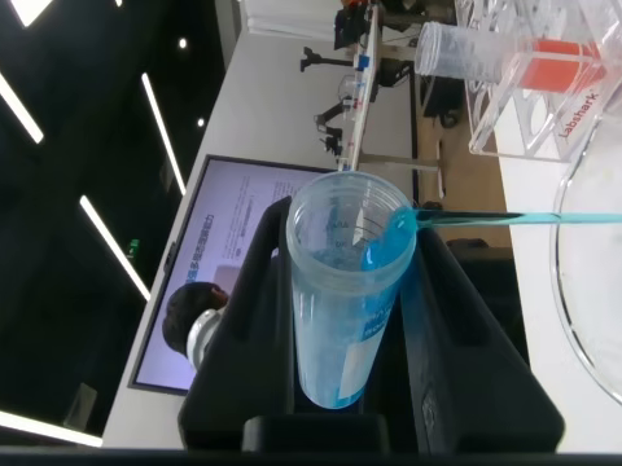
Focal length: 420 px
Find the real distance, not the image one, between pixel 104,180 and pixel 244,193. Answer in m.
1.77
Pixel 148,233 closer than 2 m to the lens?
Nope.
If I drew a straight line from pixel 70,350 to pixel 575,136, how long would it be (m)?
4.57
